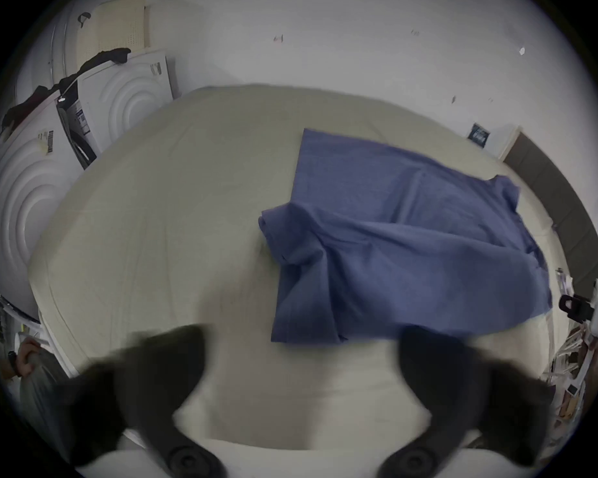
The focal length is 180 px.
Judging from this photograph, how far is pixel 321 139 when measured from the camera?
1.023 feet

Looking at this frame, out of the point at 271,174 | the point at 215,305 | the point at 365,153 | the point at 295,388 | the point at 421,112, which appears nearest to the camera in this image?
the point at 295,388

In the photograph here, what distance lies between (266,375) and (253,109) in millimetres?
544

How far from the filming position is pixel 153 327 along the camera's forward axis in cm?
12.2

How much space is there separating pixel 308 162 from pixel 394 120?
450 millimetres

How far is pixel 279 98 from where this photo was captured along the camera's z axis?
0.48m

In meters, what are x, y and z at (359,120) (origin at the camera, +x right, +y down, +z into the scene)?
(0.157, -0.313, 0.404)

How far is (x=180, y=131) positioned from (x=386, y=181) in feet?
1.49

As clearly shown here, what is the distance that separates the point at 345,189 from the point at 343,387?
0.22 meters

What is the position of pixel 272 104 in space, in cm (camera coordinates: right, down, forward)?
(-7.9, -38.9, 43.5)

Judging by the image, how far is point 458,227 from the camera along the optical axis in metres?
0.21

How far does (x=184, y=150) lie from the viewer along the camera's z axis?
0.28 m

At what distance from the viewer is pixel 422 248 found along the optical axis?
17.5 centimetres

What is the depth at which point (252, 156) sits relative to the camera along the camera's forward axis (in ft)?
0.87

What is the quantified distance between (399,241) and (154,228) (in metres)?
0.29

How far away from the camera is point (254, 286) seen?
0.511 feet

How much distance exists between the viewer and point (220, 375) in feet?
0.36

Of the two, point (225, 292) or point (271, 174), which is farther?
point (271, 174)

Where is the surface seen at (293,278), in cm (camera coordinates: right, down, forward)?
(-0.5, 3.5, 16.0)

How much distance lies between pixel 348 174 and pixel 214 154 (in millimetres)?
222

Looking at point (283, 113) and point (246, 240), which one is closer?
point (246, 240)

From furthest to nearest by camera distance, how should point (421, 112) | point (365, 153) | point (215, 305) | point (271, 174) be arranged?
point (421, 112)
point (365, 153)
point (271, 174)
point (215, 305)

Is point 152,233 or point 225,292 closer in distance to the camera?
point 225,292
